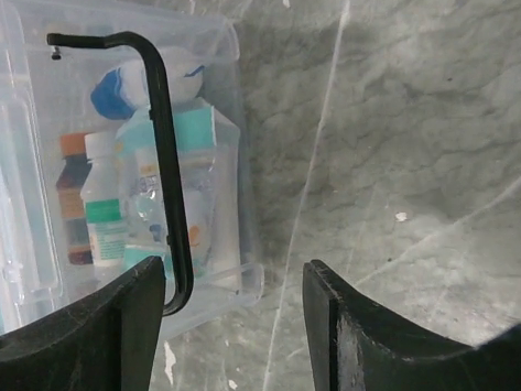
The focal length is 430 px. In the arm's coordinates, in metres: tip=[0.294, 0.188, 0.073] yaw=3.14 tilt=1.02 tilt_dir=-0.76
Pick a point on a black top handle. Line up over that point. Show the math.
Black top handle: at (160, 112)
Spot straight below the gripper: (352, 230)
Error right in the picture ≈ -0.035 m
Error up in the picture ≈ 0.050 m
Picture right, in the arm's axes = (cos(yaw), sin(yaw)) = (cos(3.14), sin(3.14)) = (-1.000, 0.002)
Picture up, in the arm's axes = (-sin(yaw), cos(yaw)) = (-0.002, -1.000)
Move = error right × picture right + error up × picture up = -0.035 × (-1.000, 0.002) + 0.050 × (-0.002, -1.000) = (0.035, -0.050) m
Goal = tip + move = (0.294, 0.188) + (0.035, -0.050) = (0.329, 0.138) m
Distance to move = √(0.035² + (-0.050)²) = 0.061 m
Lined up already (within 0.02 m)? 0.061 ≥ 0.02, so no
